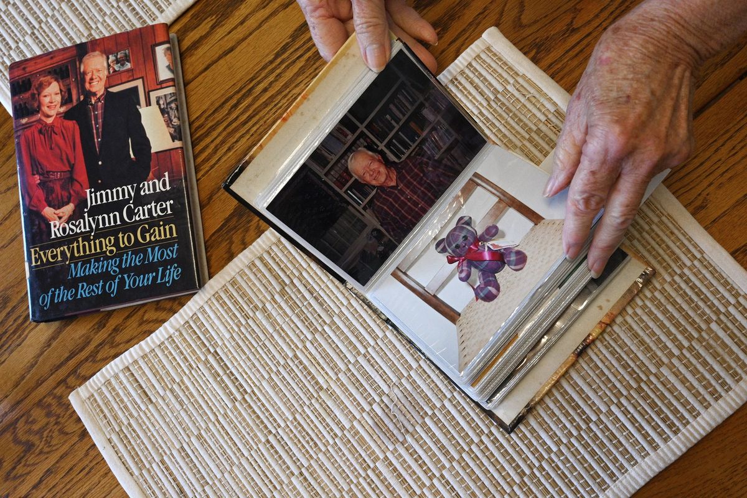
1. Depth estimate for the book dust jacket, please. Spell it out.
sixty-three centimetres
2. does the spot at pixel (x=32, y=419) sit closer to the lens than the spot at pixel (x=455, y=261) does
nope
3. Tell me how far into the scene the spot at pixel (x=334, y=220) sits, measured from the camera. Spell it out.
fifty-four centimetres
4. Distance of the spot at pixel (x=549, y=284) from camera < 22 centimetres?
nope
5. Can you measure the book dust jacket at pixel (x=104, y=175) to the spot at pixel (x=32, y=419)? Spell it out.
twenty-three centimetres
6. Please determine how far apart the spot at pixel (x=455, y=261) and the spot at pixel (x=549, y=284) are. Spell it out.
seven centimetres
